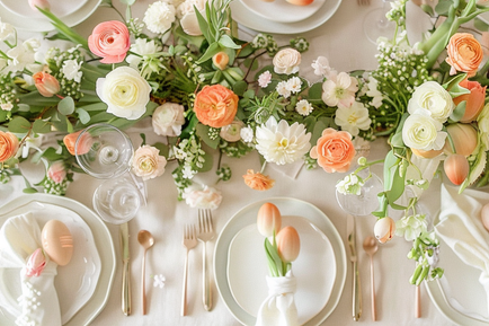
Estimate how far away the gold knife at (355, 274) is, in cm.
140.6
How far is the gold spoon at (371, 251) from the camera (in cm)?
141.4
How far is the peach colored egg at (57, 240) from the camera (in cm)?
134.1
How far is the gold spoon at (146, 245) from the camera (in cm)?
140.4
